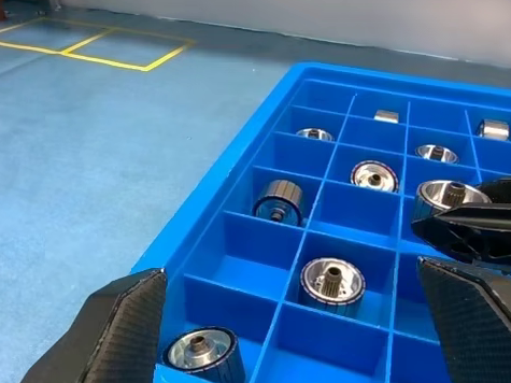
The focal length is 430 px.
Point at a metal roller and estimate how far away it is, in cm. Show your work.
Position in the image: (204, 353)
Endpoints: (175, 340), (242, 363)
Span in pixels = √((242 − 175)² + (363 − 340)²) = 71 px
Actual span ≈ 3.1 cm
Distance from the camera = focal length × actual span / span in pixels = 430 × 3.1 / 71 = 18.8 cm
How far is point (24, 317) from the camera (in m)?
0.232
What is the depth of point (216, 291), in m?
0.203
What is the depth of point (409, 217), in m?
0.269
